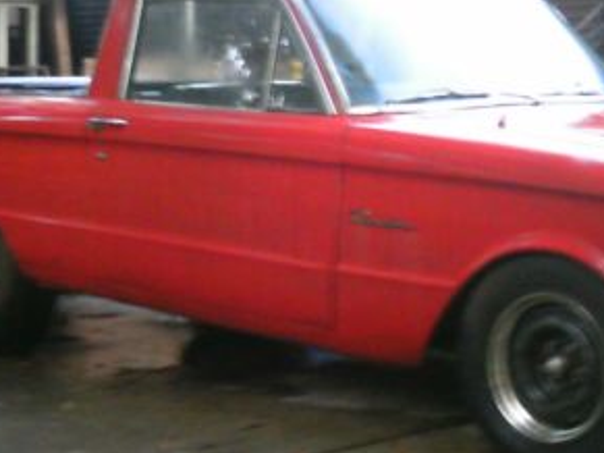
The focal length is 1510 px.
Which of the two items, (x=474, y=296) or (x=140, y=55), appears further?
(x=140, y=55)

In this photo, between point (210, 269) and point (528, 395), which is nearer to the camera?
point (528, 395)

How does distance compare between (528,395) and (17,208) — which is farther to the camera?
(17,208)

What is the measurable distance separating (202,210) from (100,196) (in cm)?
65

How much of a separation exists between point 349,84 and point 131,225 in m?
1.24

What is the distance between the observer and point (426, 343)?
17.9ft

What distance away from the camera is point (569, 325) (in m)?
5.03

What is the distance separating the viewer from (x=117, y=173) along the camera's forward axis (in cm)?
650

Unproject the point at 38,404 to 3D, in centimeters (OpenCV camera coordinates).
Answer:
(-110, 74, 640)

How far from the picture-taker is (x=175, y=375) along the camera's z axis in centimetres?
698

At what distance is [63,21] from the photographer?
38.5 feet

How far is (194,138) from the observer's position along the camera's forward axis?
20.2 ft

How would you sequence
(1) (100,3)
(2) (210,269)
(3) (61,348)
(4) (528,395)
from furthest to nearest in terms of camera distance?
(1) (100,3) > (3) (61,348) > (2) (210,269) > (4) (528,395)

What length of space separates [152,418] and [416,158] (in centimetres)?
161

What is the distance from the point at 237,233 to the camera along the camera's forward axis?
6006 millimetres

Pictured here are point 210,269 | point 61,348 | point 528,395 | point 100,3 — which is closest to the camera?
point 528,395

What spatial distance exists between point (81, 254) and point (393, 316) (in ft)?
5.83

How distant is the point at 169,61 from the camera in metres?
6.53

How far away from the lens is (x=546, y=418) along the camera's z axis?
5.14 m

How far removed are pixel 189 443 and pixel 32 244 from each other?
1.62m

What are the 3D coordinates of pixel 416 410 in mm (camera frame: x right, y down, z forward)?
(468, 751, 6218)

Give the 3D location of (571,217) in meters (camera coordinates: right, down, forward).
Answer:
(0.89, -0.03, 4.95)

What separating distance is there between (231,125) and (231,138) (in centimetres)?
7
